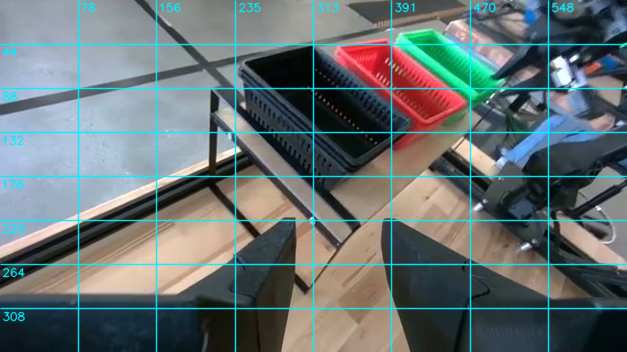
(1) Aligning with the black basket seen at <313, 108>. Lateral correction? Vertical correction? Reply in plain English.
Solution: Shift 0.013 m left and 0.007 m up.
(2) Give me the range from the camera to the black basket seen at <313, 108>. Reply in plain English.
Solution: About 0.371 m from the camera.
